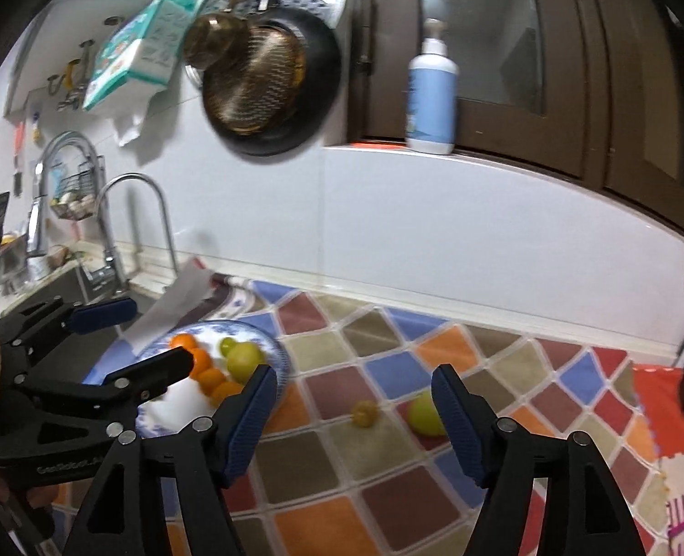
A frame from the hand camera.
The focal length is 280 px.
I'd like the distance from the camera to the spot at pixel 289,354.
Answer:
35.4 cm.
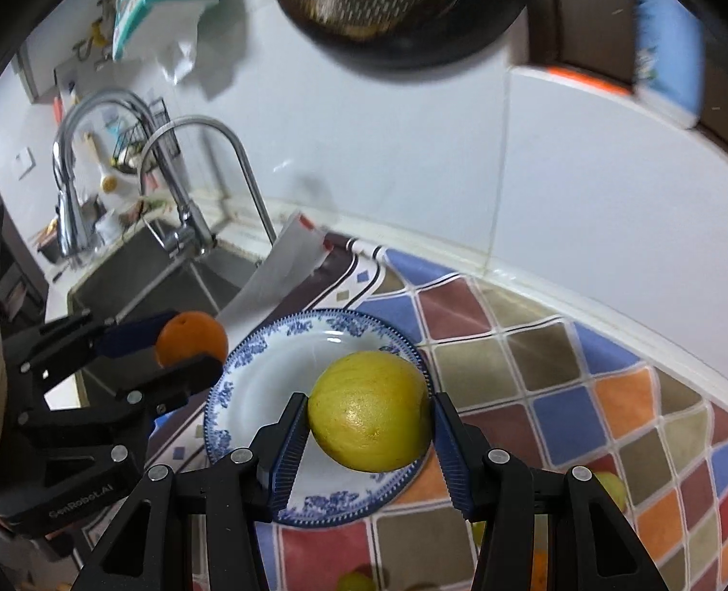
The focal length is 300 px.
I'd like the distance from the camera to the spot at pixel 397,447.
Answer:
8.9 cm.
